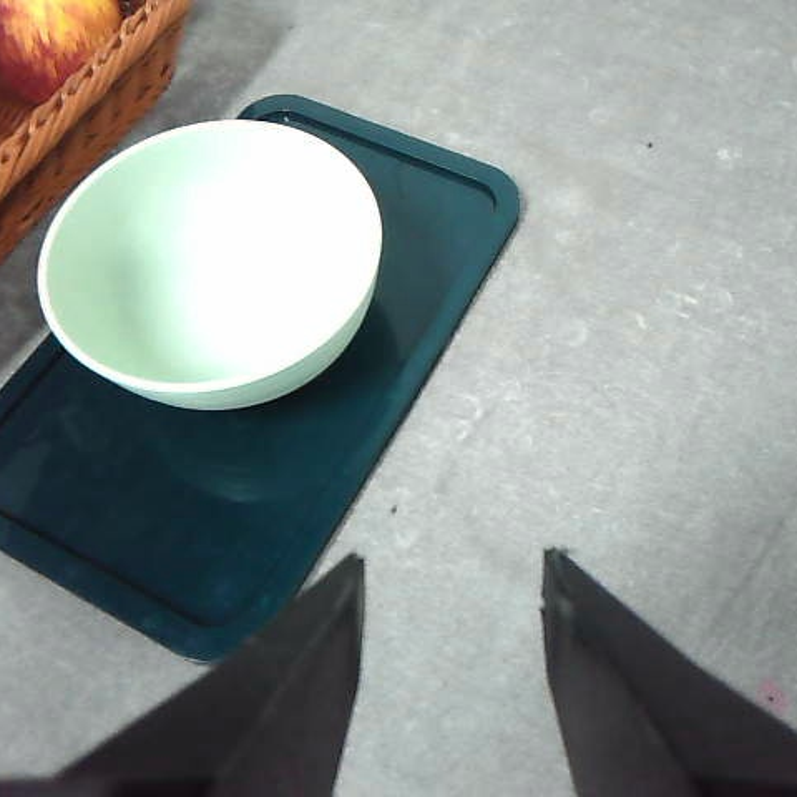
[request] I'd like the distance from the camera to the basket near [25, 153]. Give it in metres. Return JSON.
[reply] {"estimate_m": 0.323}
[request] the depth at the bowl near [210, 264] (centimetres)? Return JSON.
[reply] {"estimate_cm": 35.1}
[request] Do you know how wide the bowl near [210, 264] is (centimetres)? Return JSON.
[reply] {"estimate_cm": 13.6}
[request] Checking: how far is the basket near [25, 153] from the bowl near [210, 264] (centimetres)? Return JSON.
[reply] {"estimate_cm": 8.6}
